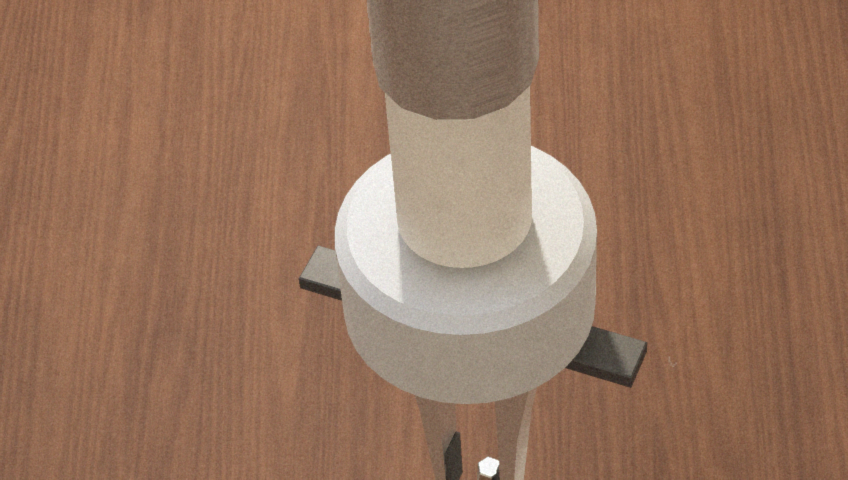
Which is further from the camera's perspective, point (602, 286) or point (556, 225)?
point (602, 286)

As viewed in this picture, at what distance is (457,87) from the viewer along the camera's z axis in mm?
546

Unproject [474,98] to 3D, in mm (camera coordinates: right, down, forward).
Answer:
(13, -38, 549)

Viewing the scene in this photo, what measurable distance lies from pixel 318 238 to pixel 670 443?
0.188 metres

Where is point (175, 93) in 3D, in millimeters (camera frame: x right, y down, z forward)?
(-120, -71, 998)

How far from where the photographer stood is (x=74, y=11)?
3.345 feet

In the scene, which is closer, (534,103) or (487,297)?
(487,297)

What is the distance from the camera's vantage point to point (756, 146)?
990 mm

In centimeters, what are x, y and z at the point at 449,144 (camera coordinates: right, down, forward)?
(0.7, -2.6, 56.6)

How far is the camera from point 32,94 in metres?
0.997

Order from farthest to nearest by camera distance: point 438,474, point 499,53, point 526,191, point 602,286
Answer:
point 602,286 → point 438,474 → point 526,191 → point 499,53

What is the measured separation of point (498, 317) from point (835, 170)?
1.399ft

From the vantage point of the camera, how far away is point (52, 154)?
0.981 metres

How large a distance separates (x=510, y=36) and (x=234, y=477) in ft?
1.355

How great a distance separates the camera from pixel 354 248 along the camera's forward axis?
618 mm

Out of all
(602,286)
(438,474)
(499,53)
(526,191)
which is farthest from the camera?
(602,286)

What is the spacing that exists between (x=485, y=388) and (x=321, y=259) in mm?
82

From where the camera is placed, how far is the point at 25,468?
2.974 ft

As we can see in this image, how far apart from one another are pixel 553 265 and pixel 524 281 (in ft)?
0.034

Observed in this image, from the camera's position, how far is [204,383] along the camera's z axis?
3.041 ft

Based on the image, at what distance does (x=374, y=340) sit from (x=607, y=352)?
7.4 centimetres

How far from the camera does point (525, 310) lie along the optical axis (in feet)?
1.973

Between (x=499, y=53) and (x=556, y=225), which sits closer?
(x=499, y=53)
